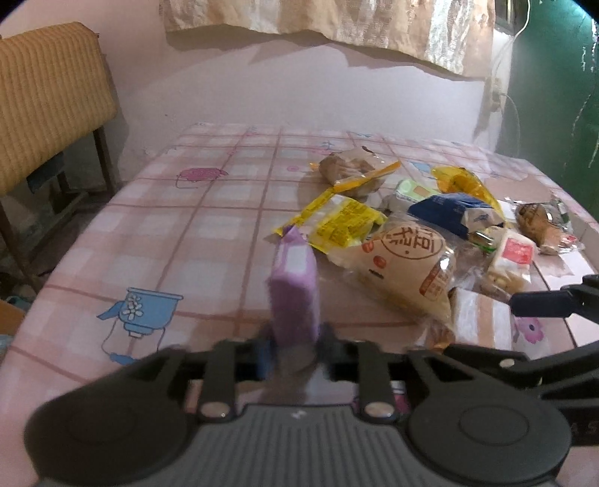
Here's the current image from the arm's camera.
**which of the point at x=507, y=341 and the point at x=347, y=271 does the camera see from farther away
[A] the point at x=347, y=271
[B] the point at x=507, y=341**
A

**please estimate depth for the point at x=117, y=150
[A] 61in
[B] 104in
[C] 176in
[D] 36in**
D

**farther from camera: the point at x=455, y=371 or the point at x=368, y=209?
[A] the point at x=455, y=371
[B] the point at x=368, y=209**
B

